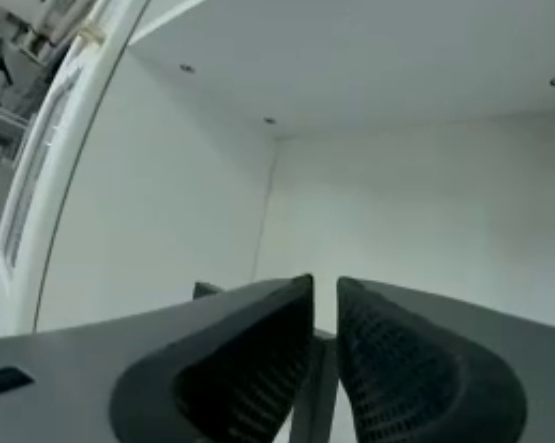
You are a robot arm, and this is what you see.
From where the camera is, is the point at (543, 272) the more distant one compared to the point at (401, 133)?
no
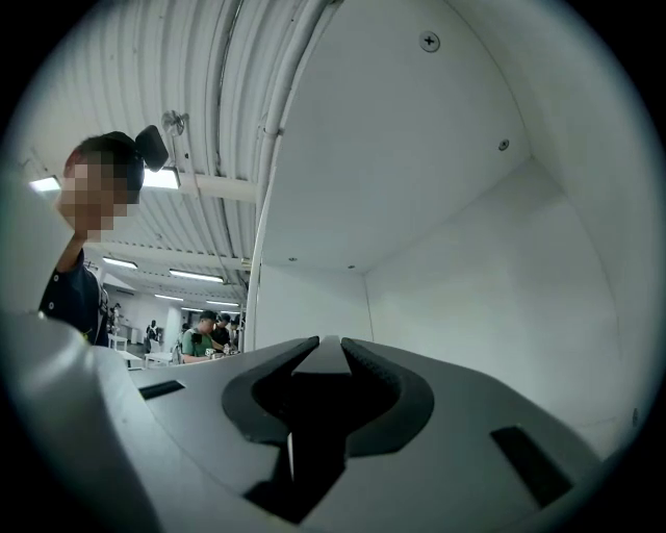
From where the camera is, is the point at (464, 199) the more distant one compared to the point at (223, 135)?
no
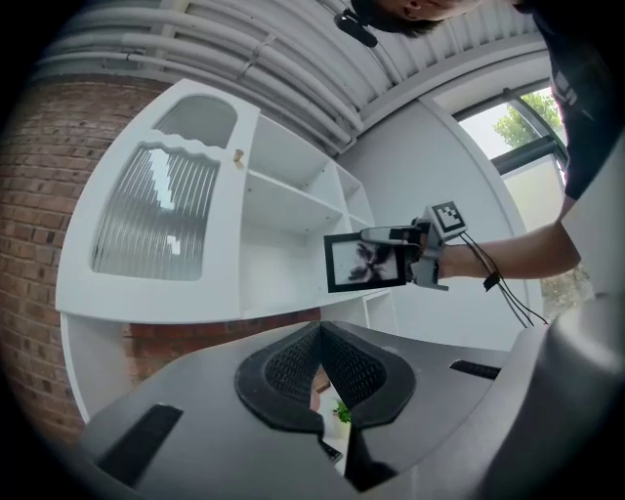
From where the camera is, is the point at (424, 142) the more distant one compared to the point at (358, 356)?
yes
